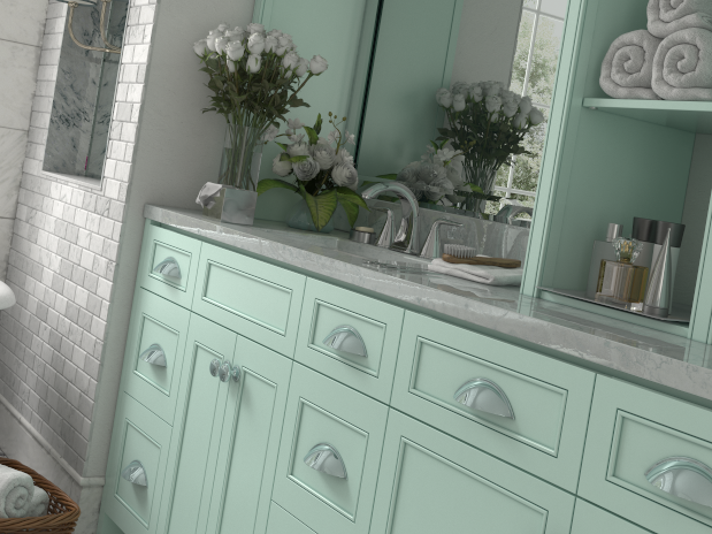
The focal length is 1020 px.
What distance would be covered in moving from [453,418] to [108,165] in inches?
74.7

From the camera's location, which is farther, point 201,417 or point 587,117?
point 201,417

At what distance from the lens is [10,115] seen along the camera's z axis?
13.9ft

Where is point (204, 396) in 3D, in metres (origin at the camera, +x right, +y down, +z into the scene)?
(-0.43, 0.37, 2.93)

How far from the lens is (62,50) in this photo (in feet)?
13.3

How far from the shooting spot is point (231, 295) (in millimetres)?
2849

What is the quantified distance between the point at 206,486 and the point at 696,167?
154cm

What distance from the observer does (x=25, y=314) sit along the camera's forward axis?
4.08 m

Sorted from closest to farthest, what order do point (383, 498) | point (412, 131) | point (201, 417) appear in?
point (383, 498), point (201, 417), point (412, 131)

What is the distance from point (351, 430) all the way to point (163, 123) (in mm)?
1479

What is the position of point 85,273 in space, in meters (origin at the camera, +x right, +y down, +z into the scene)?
(-0.96, 0.02, 3.57)

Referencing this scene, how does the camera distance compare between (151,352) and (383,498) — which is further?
(151,352)

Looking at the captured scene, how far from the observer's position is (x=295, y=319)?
8.39 feet

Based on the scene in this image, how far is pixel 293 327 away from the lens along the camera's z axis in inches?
101

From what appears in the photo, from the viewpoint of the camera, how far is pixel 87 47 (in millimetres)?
3876

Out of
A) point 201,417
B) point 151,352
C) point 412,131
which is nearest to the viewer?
point 201,417

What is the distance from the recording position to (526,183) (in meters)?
2.95

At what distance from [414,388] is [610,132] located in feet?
2.43

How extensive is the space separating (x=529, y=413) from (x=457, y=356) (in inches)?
8.7

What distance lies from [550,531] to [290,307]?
969 millimetres

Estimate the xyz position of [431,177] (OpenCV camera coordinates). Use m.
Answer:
(0.24, -0.29, 3.30)

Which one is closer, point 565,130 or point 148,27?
point 565,130

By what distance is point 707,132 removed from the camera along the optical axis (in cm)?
245
